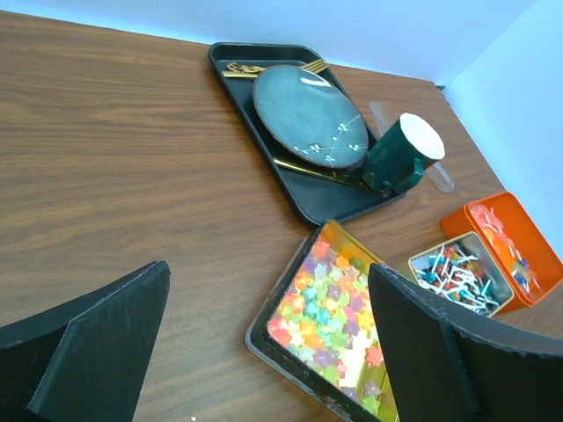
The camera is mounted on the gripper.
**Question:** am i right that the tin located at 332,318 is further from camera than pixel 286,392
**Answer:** yes

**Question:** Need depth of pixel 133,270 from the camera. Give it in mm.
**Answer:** I'd estimate 337 millimetres.

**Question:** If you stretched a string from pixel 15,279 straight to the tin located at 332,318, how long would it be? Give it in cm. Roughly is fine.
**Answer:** Approximately 31 centimetres.

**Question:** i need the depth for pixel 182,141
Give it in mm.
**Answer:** Approximately 440 millimetres.

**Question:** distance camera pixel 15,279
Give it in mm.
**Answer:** About 290 millimetres.

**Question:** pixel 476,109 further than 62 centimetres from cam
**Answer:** yes

